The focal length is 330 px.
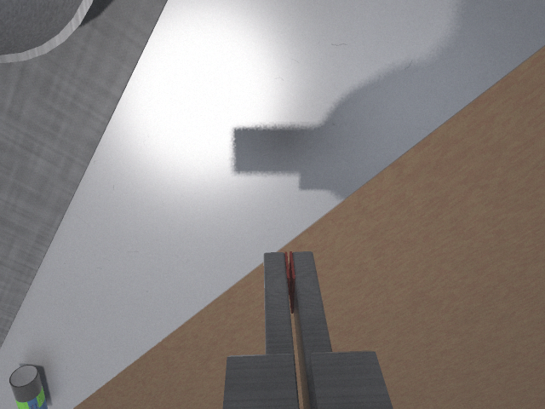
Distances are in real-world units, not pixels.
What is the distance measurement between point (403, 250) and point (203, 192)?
124.2 cm

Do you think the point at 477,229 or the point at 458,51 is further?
the point at 477,229

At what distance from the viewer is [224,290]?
248 millimetres

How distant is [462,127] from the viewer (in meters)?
1.029

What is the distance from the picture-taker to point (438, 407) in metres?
1.928

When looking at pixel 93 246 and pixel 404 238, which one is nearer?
pixel 93 246

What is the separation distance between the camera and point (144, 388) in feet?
6.025

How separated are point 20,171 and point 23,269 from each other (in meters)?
0.084

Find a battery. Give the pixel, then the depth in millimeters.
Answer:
(28, 388), 290 millimeters

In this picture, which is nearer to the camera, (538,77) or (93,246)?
(93,246)

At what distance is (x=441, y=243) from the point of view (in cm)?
127.5

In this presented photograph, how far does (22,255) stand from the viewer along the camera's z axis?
0.748 ft

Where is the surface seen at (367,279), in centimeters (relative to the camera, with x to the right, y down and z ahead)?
(39.8, 31.6, 138.2)

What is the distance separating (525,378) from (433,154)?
5.040 ft

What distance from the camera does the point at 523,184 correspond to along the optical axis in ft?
3.724

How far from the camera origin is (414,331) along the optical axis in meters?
1.561

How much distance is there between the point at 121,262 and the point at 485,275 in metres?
1.525

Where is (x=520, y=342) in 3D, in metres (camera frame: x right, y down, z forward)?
(1.206, 0.673, 1.600)
